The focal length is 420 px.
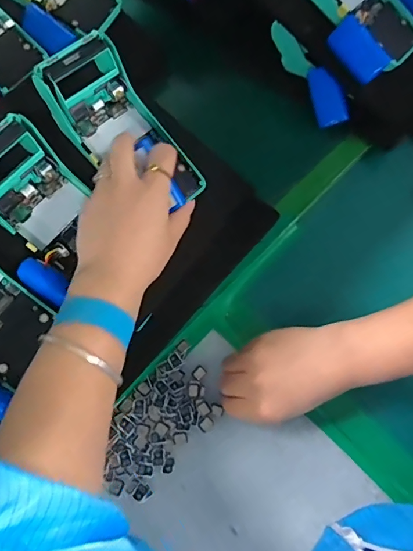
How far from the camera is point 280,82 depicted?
566mm

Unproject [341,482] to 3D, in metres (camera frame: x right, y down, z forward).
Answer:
(0.126, 0.193, 0.394)

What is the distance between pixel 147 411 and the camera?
418mm

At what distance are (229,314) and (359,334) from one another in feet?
0.517

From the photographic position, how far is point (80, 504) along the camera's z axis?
0.215 metres

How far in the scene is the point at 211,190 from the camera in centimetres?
47.1

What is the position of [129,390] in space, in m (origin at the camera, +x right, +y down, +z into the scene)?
(-0.078, 0.116, 0.424)

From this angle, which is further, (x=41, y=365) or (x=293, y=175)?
(x=293, y=175)

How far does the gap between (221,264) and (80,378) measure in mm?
257

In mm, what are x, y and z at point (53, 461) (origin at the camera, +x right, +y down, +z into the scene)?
(-85, 103, 232)

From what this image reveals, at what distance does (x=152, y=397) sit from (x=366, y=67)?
0.416 meters

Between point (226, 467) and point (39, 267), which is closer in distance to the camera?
point (39, 267)

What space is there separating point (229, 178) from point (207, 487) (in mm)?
314

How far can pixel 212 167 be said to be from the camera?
18.21 inches

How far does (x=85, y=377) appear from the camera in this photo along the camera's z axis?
10.76 inches

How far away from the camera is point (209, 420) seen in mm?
415

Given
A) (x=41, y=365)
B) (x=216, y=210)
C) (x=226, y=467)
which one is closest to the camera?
(x=41, y=365)

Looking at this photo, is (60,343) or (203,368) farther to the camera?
(203,368)

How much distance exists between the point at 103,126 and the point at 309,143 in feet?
0.992

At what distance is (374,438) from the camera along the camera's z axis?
15.96 inches

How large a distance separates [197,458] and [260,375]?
120 millimetres

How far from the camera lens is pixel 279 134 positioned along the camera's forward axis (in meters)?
0.624

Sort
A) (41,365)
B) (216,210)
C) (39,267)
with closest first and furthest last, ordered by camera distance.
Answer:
(41,365) < (39,267) < (216,210)
